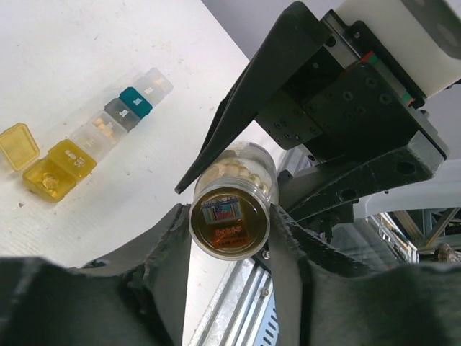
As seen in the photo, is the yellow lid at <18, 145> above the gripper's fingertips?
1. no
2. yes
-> 2.
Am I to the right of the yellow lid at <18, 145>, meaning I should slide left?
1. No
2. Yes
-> 2.
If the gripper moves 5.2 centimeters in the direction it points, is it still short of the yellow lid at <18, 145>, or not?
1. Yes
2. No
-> 1.
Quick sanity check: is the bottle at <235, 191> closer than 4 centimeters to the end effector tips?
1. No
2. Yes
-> 2.
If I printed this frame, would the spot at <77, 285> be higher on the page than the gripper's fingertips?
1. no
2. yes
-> 1.
